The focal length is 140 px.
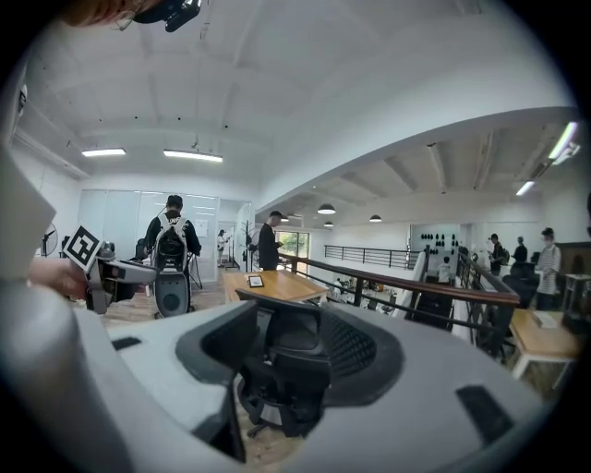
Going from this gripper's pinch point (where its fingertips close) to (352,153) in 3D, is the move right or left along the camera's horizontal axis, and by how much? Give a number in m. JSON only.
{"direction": "right", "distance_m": 0.673}

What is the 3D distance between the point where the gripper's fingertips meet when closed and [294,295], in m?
1.29

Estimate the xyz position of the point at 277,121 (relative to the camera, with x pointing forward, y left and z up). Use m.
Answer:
(2.551, 0.267, 2.493)

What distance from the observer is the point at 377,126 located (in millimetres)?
1001

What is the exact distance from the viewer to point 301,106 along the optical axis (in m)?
2.12

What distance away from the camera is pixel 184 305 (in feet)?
3.96

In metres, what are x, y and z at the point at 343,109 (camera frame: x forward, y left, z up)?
(1.339, -0.672, 1.586)

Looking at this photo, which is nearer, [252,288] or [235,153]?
[252,288]

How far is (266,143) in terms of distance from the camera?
317.2 cm

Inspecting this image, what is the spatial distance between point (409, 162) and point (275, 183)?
4016mm

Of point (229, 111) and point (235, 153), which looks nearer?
point (229, 111)

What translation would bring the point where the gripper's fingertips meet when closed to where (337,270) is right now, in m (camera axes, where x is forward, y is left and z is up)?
(1.404, -0.549, -0.345)

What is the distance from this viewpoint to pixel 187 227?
132.3 centimetres

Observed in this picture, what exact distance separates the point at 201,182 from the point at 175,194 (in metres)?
0.79

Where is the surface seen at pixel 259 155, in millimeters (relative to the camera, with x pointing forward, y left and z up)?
(3647, 855, 2290)

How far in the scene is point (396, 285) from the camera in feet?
3.04

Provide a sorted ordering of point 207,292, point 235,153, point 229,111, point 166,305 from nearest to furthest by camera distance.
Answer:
point 166,305 < point 229,111 < point 207,292 < point 235,153

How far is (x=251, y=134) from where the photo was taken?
2942 mm

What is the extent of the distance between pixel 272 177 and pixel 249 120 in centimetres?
142.1

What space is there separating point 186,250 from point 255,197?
322.4 centimetres

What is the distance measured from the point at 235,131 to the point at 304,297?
375.5cm

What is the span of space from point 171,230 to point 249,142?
291.7 cm

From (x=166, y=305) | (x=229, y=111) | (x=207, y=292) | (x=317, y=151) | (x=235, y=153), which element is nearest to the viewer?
(x=166, y=305)

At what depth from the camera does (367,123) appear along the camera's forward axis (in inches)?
42.63

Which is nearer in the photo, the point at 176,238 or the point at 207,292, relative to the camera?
the point at 176,238

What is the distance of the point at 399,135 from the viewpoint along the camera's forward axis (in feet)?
2.76

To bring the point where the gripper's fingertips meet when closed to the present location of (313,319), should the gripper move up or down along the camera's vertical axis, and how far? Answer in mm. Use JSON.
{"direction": "down", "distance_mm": 164}
